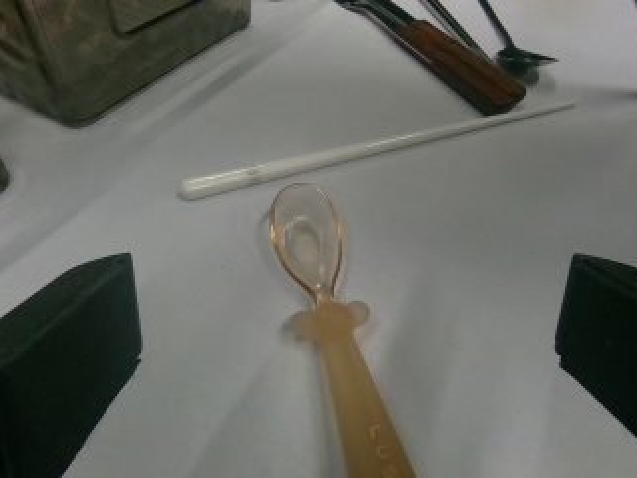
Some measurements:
What's the range from the camera to the translucent amber spoon at x=325, y=289? Give it in centimeters. A rough figure will do. Write numbers in words. sixteen centimetres
Checking: how far is the spot at x=534, y=275 from my camera right now? Give it in centimeters. A rough figure will do. Write numbers in words. eighteen centimetres
how far between the translucent amber spoon at x=325, y=289 and the spot at x=534, y=275
Give it in centimeters. A rough figure will do. Write numbers in words. nine centimetres
What's the depth to the spot at x=120, y=241? Give it in centimeters. A rough figure will do. Write numbers in words. seventeen centimetres
I want to know how far the spot at x=393, y=377 is from the camera. Give it in centimeters. A rough figure will do. Write numbers in words. fifteen centimetres
Which one is more in the foreground, the spot at x=301, y=397 or the spot at x=405, y=144? the spot at x=301, y=397
At what distance from the camera does the spot at x=426, y=423 appear? Give it in centimeters. A rough figure will do. Write numbers in words. fourteen centimetres
Guess how far the spot at x=472, y=333 is from the lens. Give it in centimeters. A rough figure will do. Write numbers in words. sixteen centimetres
